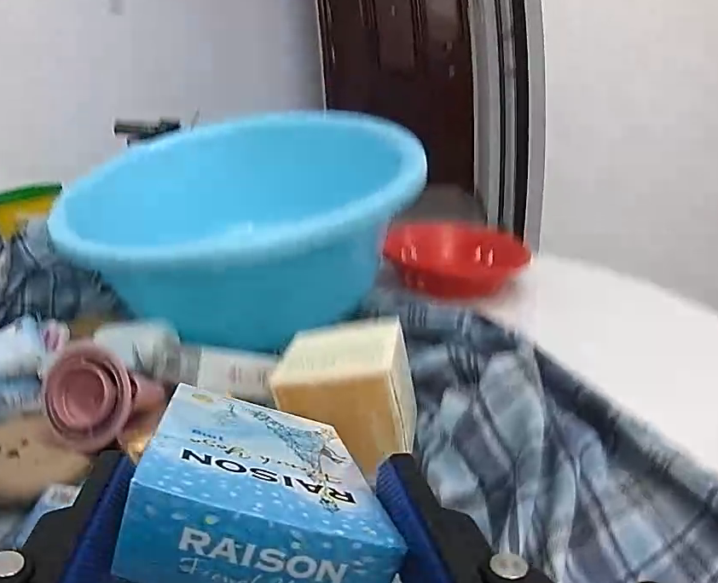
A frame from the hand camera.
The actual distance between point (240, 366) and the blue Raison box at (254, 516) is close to 18.0 centimeters.
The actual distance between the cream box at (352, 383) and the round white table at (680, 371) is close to 30.4 centimeters.
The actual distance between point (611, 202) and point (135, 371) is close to 162.7 centimeters.
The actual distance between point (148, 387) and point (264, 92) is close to 270.3 centimeters.
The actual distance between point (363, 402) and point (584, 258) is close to 161.3 centimeters.
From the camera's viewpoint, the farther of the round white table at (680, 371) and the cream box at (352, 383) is the round white table.
